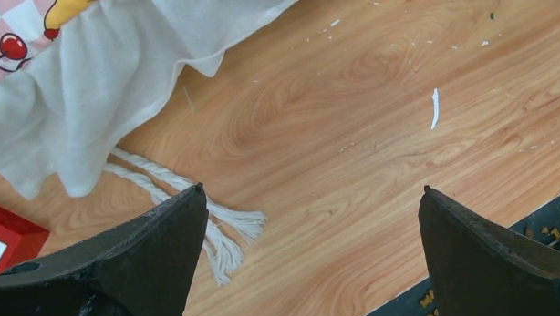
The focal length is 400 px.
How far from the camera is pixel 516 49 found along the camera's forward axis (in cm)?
30.8

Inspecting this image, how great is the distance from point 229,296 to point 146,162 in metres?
0.12

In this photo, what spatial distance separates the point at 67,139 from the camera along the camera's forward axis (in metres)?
0.23

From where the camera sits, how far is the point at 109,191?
31.1 cm

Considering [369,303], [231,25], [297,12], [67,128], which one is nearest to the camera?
[67,128]

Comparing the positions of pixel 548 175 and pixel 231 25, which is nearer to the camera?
pixel 231 25

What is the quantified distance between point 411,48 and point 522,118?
107 mm

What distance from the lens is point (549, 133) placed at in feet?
0.99

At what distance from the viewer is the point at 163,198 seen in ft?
1.01

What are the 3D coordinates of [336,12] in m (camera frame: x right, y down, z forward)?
(0.046, -0.120, 0.317)

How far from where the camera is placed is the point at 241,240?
304mm

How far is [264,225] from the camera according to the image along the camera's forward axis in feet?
1.00

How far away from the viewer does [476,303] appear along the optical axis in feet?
0.31

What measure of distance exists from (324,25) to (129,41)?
0.509 feet

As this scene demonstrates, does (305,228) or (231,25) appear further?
(305,228)

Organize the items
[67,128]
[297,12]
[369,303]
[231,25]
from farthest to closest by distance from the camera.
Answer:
[297,12], [369,303], [231,25], [67,128]

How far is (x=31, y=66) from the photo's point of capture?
0.20 m

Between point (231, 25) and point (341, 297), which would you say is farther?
point (341, 297)

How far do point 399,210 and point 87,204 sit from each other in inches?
9.34

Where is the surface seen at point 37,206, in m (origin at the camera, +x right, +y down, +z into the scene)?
(-0.180, 0.036, 0.311)

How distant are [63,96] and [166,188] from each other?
0.366 feet

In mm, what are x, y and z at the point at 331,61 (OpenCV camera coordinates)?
(42, -78, 314)

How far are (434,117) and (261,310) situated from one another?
20.0 cm
